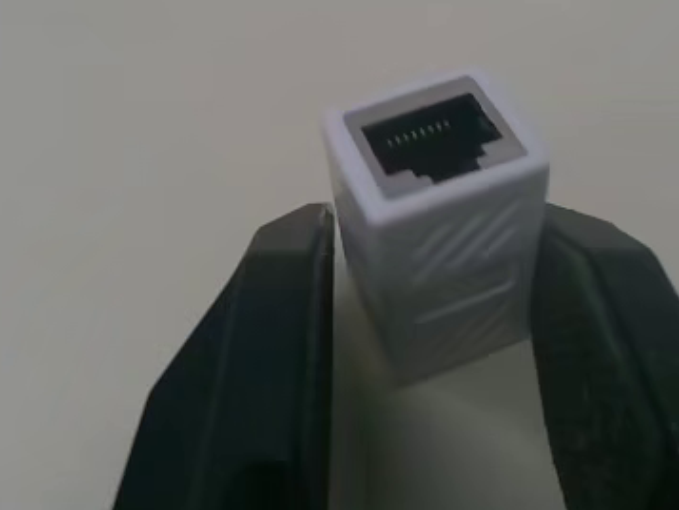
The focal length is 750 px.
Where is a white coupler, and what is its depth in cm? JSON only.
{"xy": [438, 215], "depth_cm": 7.9}
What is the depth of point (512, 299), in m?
0.094
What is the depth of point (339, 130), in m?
0.086
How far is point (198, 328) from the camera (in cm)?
7.2
